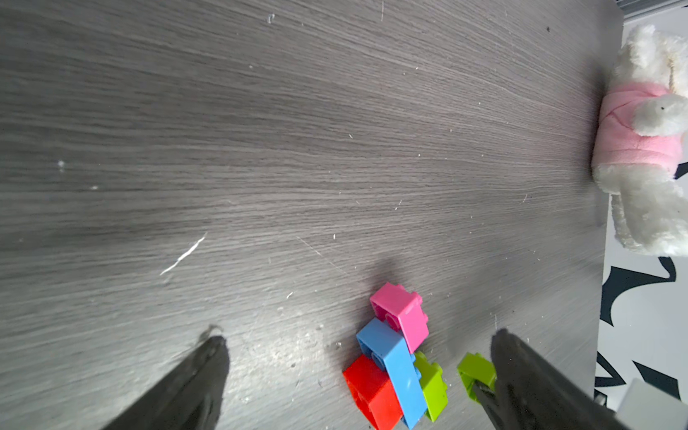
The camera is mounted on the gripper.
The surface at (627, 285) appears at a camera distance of 20.9 inches.
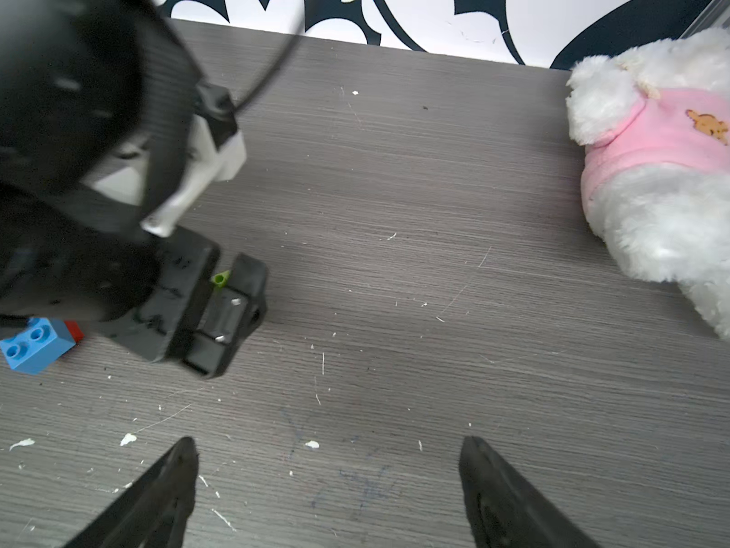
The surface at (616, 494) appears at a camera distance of 9.0 inches.
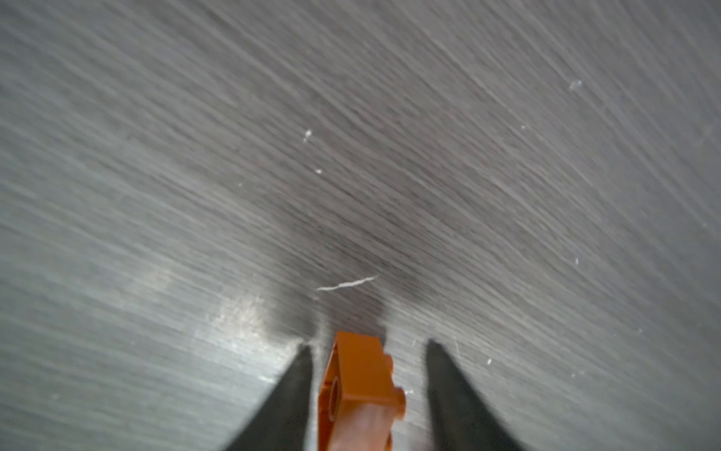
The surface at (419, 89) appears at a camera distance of 3.7 inches.
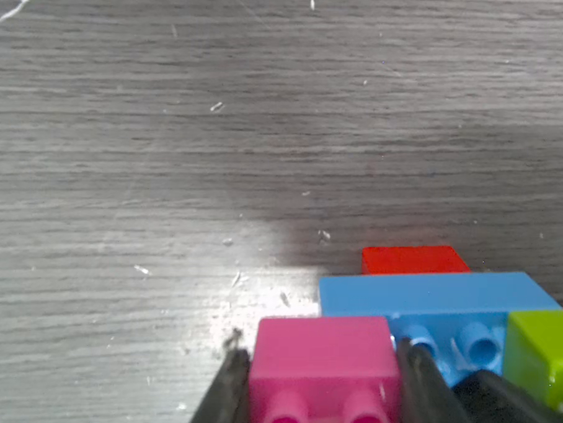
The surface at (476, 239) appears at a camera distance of 5.6 inches.
